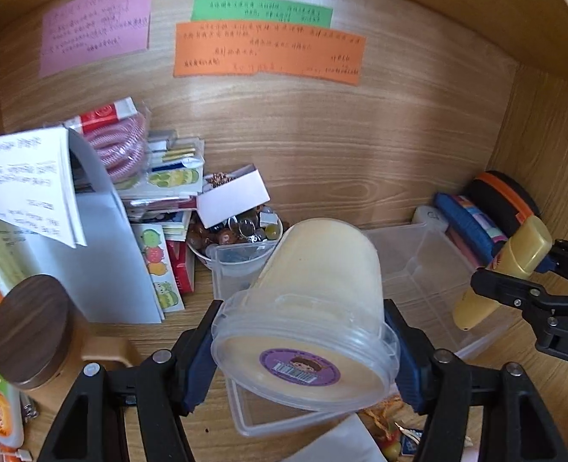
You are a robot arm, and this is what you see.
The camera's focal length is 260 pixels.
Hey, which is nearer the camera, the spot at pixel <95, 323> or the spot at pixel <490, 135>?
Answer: The spot at pixel <95, 323>.
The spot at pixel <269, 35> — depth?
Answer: 21.5 cm.
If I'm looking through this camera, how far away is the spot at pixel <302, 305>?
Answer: 7.1 cm.
